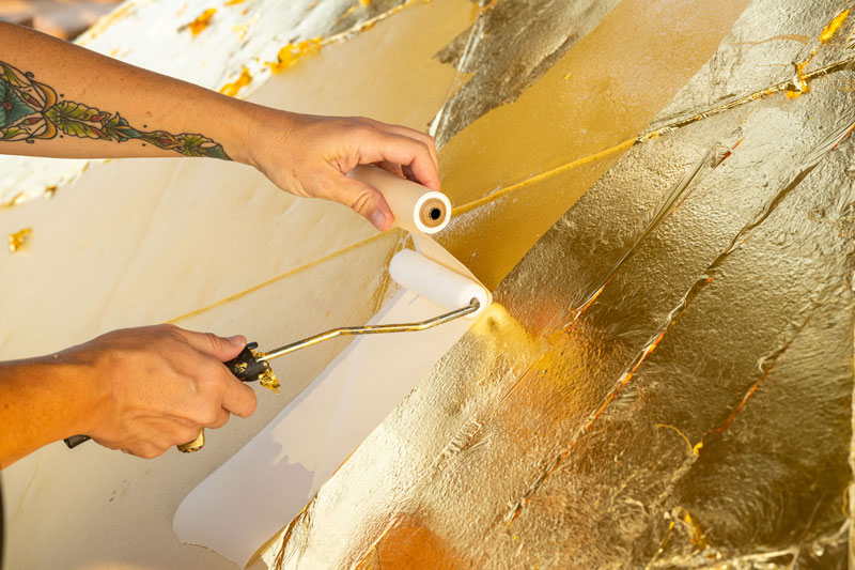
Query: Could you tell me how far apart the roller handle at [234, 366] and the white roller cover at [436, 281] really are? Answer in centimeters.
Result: They're about 17.1 cm apart.
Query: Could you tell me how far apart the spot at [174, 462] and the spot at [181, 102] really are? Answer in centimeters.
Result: They're about 29.7 cm apart.
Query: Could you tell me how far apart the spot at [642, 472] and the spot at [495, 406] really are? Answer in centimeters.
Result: They're about 12.7 cm apart.
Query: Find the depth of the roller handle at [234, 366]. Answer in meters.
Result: Somewhere near 0.737 m.
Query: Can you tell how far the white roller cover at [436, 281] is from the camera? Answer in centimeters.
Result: 81.3 cm or so.
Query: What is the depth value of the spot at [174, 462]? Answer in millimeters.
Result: About 875 mm.
